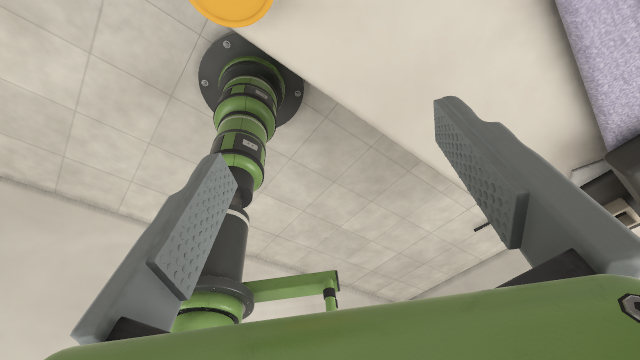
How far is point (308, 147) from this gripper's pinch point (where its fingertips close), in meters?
1.332

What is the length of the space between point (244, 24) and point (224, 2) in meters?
0.025

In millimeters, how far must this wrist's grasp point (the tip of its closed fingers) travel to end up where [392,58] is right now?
319

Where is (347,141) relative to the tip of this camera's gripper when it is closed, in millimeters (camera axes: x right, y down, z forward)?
(135, -177, 1315)

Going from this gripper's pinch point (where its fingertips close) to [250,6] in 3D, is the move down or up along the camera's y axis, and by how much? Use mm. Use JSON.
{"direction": "up", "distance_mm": 153}

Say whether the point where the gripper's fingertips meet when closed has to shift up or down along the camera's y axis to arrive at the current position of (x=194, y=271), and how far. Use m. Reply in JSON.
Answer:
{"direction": "down", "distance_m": 0.051}

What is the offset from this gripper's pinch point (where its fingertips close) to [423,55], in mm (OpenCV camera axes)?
(142, -158, 262)

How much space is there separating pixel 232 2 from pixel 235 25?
0.065 feet

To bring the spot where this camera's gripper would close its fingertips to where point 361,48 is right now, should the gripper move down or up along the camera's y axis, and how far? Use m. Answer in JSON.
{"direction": "up", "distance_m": 0.162}

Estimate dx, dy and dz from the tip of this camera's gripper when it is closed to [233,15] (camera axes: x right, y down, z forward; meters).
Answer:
(-0.088, -0.146, 0.142)

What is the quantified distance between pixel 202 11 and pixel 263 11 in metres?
0.058

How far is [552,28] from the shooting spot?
39.6 cm

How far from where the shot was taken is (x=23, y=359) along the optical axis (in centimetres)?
112.3

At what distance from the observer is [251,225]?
185.4cm

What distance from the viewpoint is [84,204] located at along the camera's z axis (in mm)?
1606

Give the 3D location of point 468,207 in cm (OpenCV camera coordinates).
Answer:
(96.9, 17.9, 189.6)

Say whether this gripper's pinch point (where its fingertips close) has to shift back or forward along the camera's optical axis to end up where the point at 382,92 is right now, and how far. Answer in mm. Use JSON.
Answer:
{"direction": "forward", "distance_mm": 296}

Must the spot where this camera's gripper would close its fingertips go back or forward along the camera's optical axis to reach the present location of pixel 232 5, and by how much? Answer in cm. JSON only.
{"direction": "forward", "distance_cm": 13.6}

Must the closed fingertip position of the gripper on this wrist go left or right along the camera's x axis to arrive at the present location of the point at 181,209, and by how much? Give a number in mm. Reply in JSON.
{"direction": "left", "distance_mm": 56}

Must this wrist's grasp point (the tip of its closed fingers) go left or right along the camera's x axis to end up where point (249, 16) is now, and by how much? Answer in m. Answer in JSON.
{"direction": "left", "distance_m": 0.073}
